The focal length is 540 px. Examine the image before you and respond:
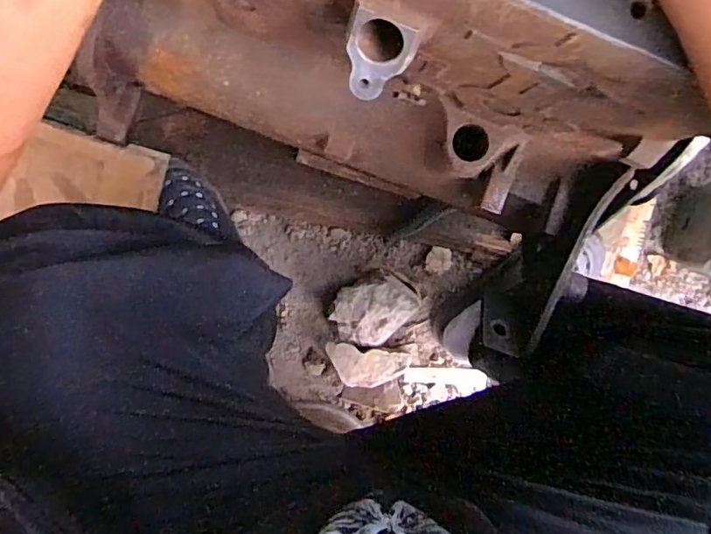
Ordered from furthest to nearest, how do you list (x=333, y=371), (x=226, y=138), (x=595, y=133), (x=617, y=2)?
1. (x=333, y=371)
2. (x=226, y=138)
3. (x=595, y=133)
4. (x=617, y=2)

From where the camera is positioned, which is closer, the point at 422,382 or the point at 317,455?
the point at 317,455

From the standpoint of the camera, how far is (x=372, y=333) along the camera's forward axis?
29.35 inches

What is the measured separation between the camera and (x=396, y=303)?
2.410ft

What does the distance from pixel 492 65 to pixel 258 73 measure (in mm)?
240

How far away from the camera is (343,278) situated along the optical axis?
0.753 m

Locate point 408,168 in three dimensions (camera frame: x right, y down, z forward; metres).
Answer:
(0.054, -0.099, 0.541)

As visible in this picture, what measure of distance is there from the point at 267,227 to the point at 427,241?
0.221 metres

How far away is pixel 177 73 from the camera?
500 millimetres

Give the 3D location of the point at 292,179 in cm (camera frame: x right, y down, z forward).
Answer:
(-8.3, -11.4, 70.5)

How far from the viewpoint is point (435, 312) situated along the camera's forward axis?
0.774m

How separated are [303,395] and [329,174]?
314 millimetres

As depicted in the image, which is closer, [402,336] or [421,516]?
[421,516]

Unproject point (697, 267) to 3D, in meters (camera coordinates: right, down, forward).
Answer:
(0.455, 0.001, 0.713)

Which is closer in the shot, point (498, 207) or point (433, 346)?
point (498, 207)

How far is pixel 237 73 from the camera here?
1.618 feet

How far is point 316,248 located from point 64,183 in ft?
1.025

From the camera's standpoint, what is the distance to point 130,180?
1.981ft

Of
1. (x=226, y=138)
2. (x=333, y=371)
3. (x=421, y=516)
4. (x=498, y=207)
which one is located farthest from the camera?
(x=333, y=371)

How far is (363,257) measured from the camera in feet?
2.462

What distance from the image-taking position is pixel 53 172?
1.971ft

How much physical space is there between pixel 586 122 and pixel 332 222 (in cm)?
40.7

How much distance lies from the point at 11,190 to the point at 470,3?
56.4 cm
